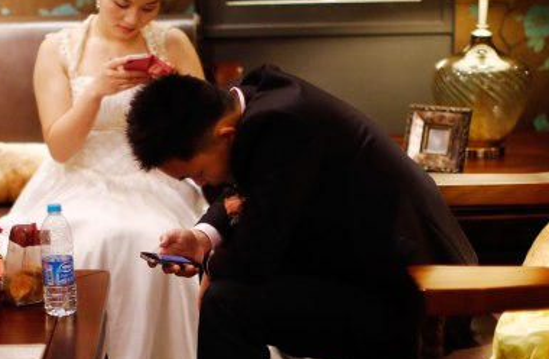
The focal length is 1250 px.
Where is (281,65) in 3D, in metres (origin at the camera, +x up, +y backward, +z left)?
(0.36, -4.02, -0.02)

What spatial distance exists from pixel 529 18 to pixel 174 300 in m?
1.62

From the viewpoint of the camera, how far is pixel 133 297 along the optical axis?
3093 millimetres

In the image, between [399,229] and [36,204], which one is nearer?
[399,229]

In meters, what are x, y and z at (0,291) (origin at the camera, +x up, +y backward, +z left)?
(-0.23, -2.51, 0.56)

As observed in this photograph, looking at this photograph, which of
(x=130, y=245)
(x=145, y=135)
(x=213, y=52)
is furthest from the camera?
(x=213, y=52)

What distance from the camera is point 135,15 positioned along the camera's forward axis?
3.31 m

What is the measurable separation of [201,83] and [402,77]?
70.7 inches

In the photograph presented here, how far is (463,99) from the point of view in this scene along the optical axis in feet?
11.8

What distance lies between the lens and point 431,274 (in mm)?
2272

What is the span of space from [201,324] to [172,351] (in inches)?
27.9

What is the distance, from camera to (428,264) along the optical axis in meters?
2.50

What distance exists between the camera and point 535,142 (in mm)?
3806

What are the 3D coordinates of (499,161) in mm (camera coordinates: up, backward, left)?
(49, -3566, -625)

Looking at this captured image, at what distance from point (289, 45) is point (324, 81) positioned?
0.53 feet

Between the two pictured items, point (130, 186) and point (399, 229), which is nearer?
point (399, 229)

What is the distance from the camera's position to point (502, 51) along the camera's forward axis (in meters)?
3.94

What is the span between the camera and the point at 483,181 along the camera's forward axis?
10.8ft

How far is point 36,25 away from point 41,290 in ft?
4.48

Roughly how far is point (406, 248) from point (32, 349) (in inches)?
29.6

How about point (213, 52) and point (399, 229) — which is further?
point (213, 52)

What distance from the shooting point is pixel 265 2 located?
406 centimetres

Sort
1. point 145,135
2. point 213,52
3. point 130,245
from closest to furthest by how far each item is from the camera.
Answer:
1. point 145,135
2. point 130,245
3. point 213,52
